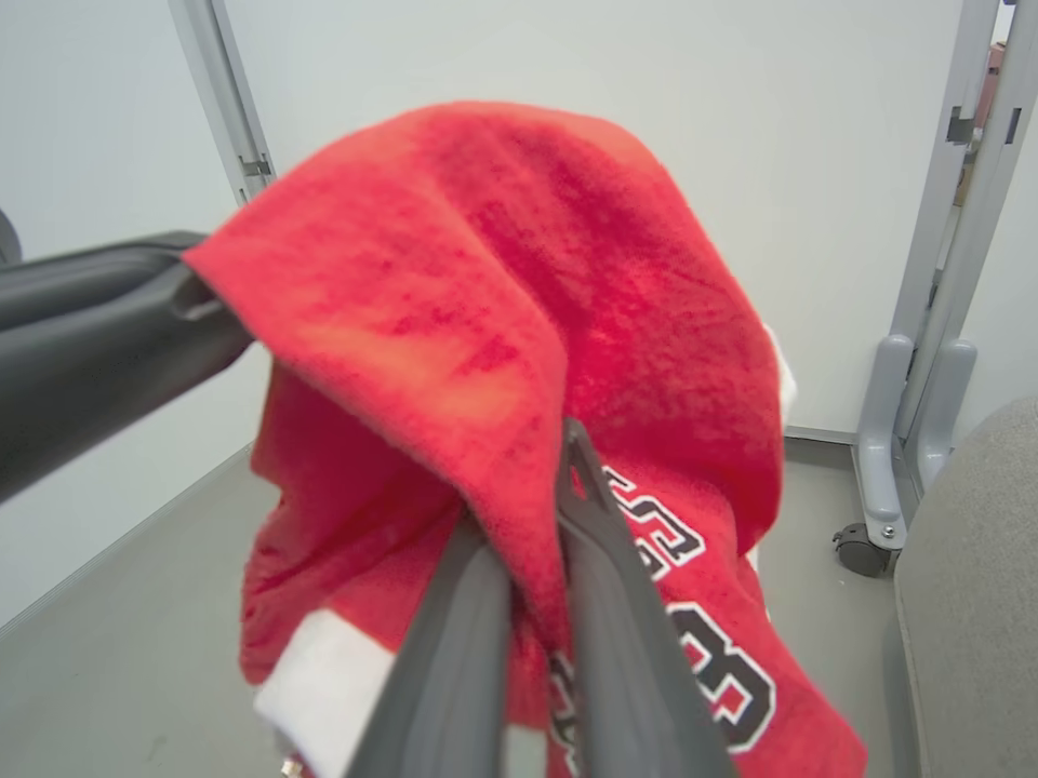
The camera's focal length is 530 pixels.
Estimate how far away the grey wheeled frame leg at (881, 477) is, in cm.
65.7
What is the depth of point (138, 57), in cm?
65.6
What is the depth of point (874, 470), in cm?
68.0
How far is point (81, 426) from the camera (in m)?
0.080
